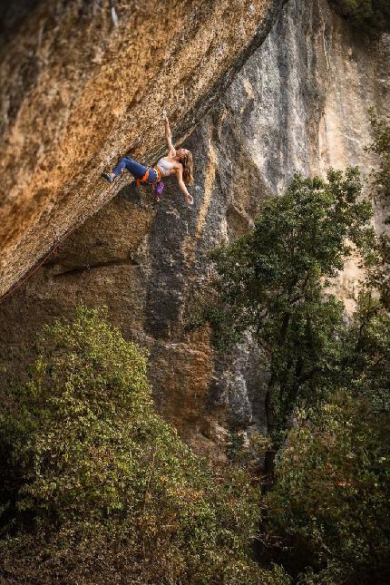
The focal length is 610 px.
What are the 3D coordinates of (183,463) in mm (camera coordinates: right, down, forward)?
(-233, 3507, 12508)

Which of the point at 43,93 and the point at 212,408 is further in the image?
the point at 212,408

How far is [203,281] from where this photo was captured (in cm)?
1659

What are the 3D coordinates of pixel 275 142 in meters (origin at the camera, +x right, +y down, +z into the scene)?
(2.57, -4.80, 19.50)

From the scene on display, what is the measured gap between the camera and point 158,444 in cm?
1188

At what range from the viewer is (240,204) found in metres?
18.2

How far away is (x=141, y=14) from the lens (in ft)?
24.9

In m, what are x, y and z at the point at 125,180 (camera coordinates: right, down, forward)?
(-1.65, -2.66, 14.49)

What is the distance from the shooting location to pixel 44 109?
6562 mm

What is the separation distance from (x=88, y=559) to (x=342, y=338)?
8.96 meters

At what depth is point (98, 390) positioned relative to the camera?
11.4 meters

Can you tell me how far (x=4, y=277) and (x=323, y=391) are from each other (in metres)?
8.65

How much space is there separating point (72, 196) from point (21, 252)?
127 cm

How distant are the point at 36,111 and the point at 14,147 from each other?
45 cm

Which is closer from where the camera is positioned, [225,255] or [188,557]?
[188,557]

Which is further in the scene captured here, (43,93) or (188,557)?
(188,557)

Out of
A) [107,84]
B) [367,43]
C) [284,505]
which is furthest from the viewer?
[367,43]

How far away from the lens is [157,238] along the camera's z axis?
54.9 feet

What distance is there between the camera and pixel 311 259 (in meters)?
14.2

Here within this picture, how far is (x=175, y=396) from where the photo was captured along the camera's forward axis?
16.5 m

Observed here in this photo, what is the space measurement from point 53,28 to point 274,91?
47.9ft

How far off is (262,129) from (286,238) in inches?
222

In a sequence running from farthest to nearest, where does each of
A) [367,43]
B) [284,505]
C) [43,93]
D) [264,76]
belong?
[367,43]
[264,76]
[284,505]
[43,93]
